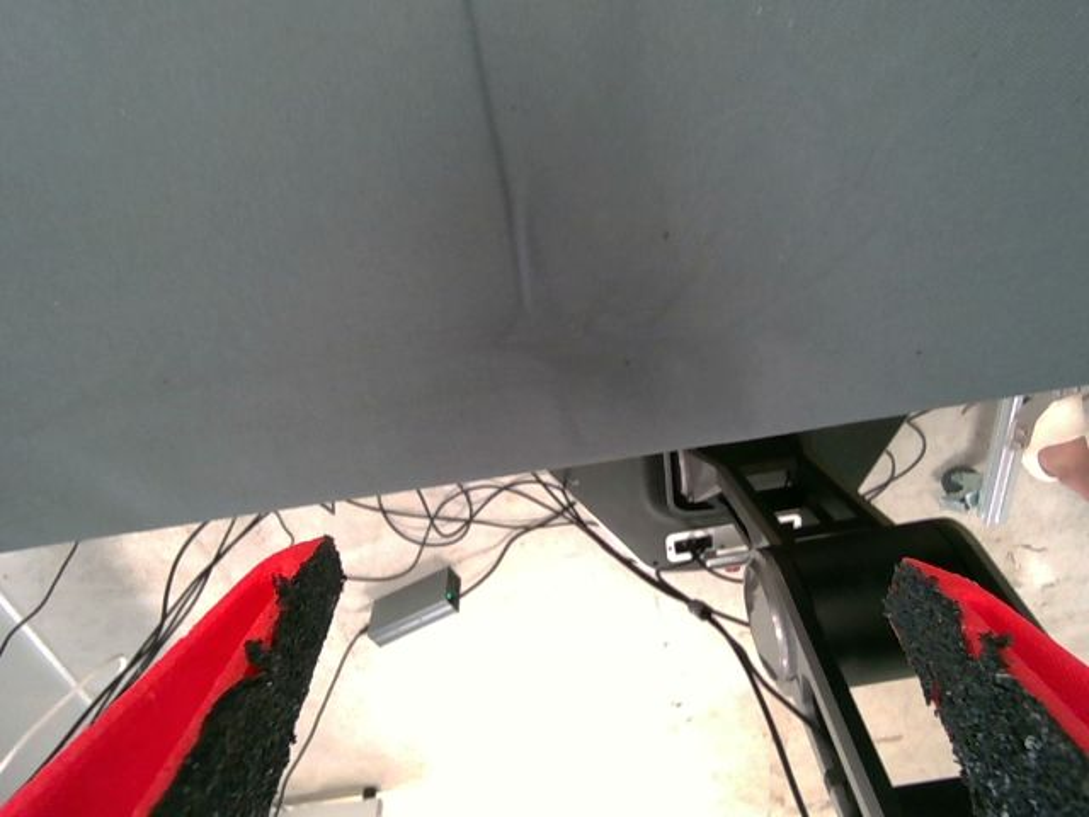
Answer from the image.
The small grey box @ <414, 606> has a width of 100 mm.
